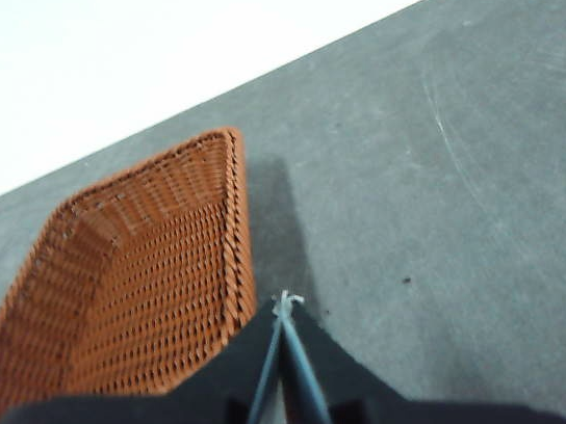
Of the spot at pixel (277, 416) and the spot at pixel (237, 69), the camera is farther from the spot at pixel (237, 69).
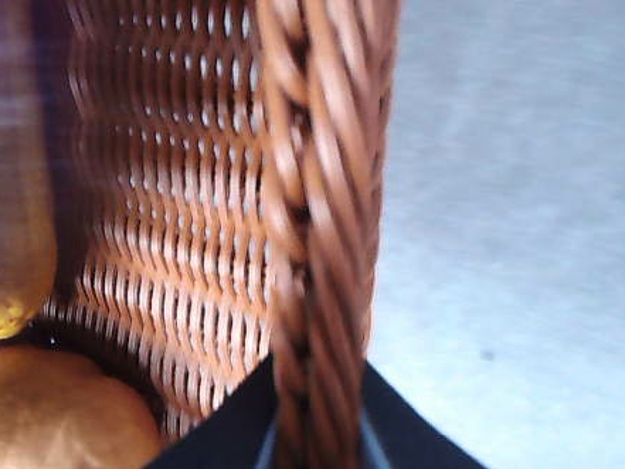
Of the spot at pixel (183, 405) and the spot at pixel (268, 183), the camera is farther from the spot at pixel (183, 405).
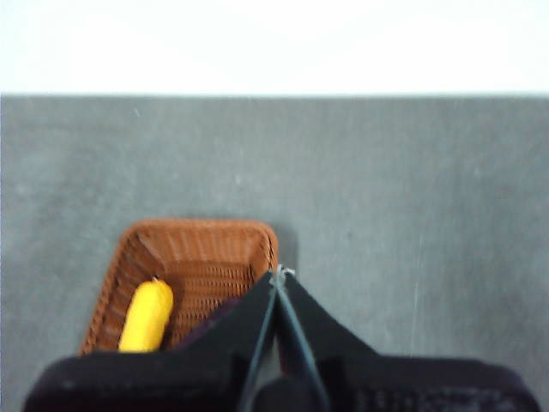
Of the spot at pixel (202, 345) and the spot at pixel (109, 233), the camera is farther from the spot at pixel (109, 233).
